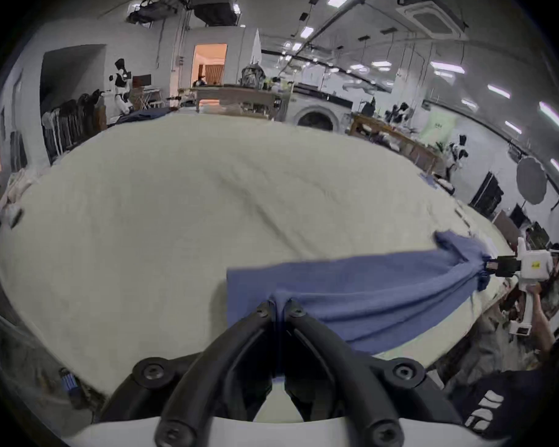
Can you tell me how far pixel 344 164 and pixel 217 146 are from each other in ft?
1.371

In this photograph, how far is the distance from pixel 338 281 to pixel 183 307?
16.7cm

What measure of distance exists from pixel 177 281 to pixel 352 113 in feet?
6.066

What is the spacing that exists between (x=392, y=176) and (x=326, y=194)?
17.78 inches

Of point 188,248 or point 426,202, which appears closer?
point 188,248

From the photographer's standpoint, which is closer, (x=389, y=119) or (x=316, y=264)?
(x=316, y=264)

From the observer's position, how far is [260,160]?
0.424 m

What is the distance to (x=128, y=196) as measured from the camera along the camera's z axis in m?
0.235

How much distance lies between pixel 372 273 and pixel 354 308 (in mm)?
63

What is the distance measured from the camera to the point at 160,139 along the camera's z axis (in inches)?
17.18

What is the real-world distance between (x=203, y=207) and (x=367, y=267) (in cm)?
25.2

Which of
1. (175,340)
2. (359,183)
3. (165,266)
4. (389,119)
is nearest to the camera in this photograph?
(175,340)

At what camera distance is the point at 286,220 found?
10.97 inches

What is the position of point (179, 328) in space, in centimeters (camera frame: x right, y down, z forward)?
(-9.8, 10.4, 13.4)

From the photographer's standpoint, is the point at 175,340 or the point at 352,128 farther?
the point at 352,128

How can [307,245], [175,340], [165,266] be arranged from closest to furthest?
[175,340], [165,266], [307,245]

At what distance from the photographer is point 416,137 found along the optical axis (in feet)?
11.381

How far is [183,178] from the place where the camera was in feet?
0.988

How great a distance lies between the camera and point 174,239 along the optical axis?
20.5 cm

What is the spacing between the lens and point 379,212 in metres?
0.368

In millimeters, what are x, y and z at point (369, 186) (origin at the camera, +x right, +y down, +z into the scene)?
(265, -108, 464)

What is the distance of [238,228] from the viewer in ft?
0.799

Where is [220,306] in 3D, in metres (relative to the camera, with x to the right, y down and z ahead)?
(-0.061, 0.086, 0.161)
